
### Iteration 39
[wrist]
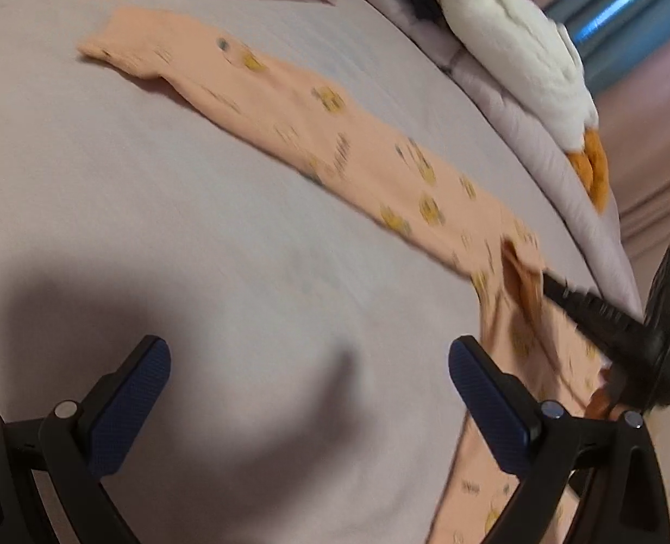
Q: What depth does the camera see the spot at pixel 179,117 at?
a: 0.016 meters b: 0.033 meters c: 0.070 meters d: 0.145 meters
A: d
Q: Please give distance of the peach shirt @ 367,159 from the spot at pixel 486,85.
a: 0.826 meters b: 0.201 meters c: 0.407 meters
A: c
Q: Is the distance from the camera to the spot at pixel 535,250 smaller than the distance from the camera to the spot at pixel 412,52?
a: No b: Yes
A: b

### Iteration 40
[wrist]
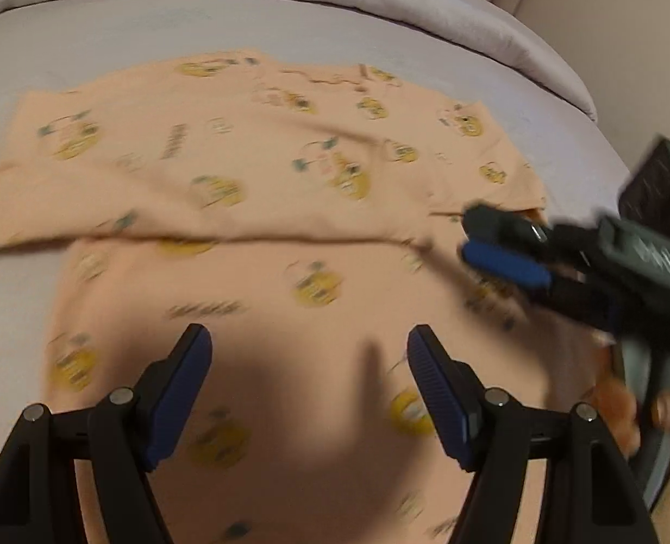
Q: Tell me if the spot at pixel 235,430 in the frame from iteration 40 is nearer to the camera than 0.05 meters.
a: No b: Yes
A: a
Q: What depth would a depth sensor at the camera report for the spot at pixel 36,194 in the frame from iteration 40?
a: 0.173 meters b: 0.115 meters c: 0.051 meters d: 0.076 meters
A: b
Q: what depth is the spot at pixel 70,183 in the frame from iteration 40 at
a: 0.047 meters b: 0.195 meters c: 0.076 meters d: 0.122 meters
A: d
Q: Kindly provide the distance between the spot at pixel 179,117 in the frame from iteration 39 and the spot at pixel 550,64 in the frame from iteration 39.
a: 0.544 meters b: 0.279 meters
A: a
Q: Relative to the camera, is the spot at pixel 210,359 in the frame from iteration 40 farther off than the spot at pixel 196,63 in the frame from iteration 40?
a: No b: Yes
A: a
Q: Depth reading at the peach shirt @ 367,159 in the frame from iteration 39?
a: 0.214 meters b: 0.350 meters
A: a
